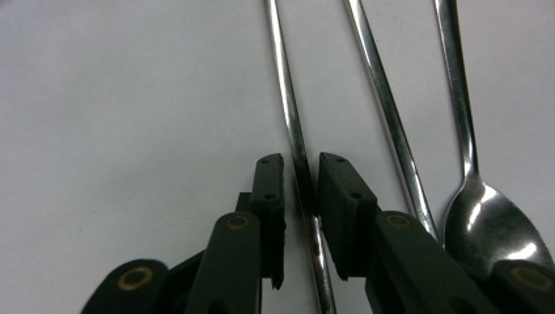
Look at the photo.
The outermost chopstick near (x=288, y=98) is at a depth of 11 cm.
The Euclidean distance from the outermost chopstick near (x=288, y=98) to the spot at (x=465, y=102) measures 7 cm.
Measured from the camera, the spot at (x=519, y=89) is 11 cm away.
Measured from the camera, the spot at (x=113, y=207) is 11 cm away.
The spot at (x=412, y=144) is at a depth of 11 cm.
The depth of the spot at (x=126, y=164) is 11 cm.
